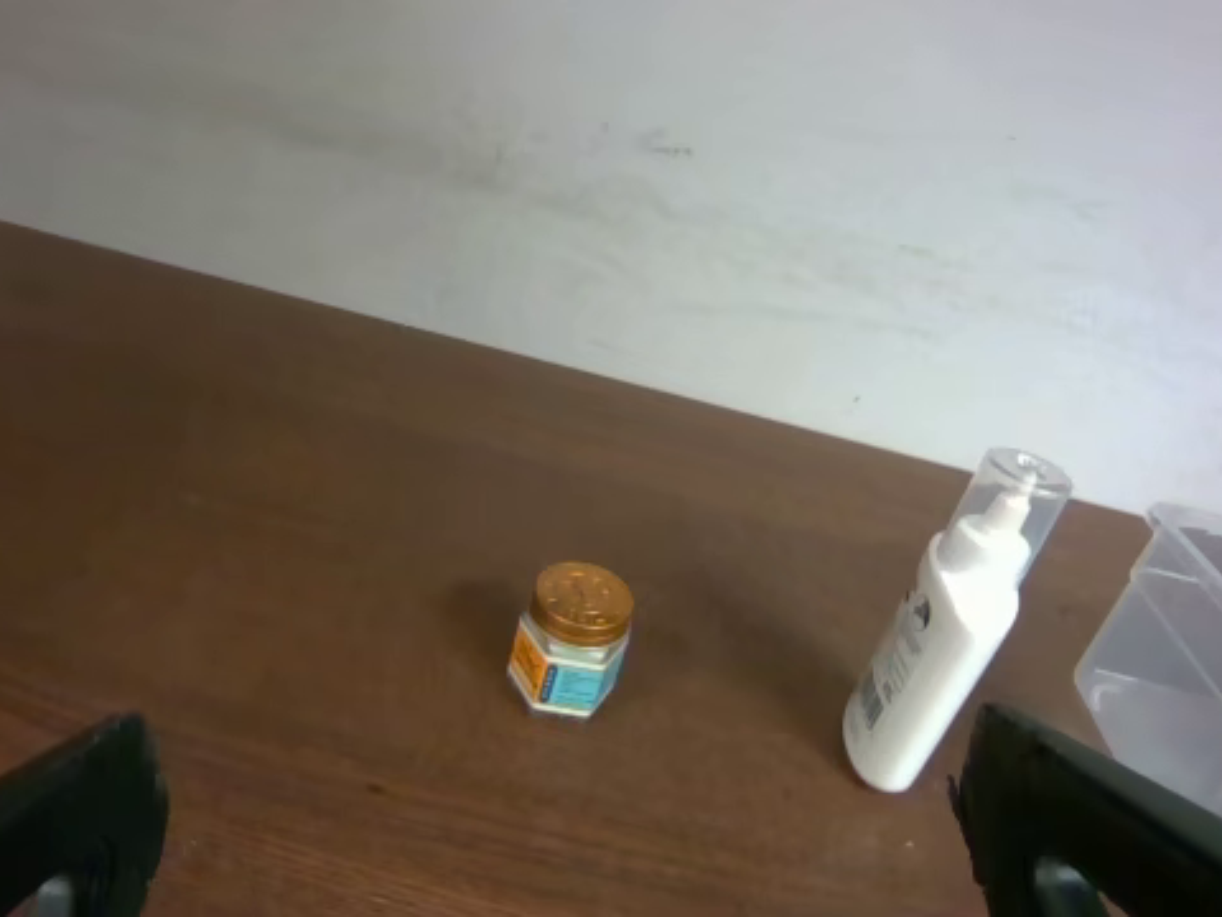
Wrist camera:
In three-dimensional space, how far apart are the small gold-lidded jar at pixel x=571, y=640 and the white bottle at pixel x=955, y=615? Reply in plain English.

From the small gold-lidded jar at pixel x=571, y=640 to the white bottle at pixel x=955, y=615 it is 134 millimetres.

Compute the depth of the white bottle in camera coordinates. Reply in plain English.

The estimated depth of the white bottle from the camera is 281 millimetres.

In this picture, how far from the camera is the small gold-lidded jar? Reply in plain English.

The scene depth at the small gold-lidded jar is 302 millimetres.

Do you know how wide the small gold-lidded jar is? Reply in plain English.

Side to side, the width of the small gold-lidded jar is about 41 millimetres.

